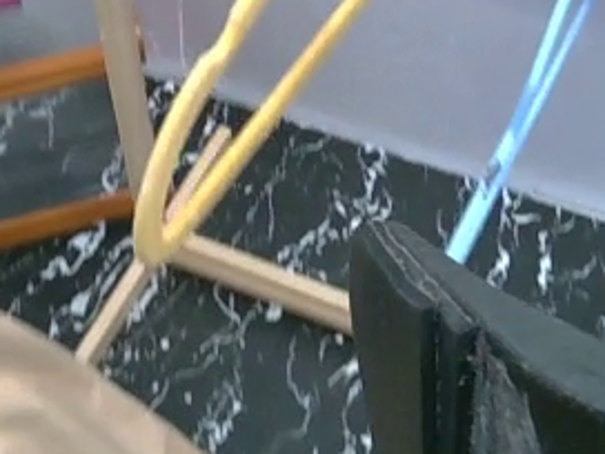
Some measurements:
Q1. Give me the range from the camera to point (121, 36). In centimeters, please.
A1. 52.7 cm

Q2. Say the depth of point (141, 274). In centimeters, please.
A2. 70.6 cm

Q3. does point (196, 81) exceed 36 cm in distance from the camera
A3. no

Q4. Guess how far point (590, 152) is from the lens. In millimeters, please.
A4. 759 mm

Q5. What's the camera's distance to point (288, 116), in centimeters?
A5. 83.4 cm

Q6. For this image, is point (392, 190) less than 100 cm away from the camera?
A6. yes

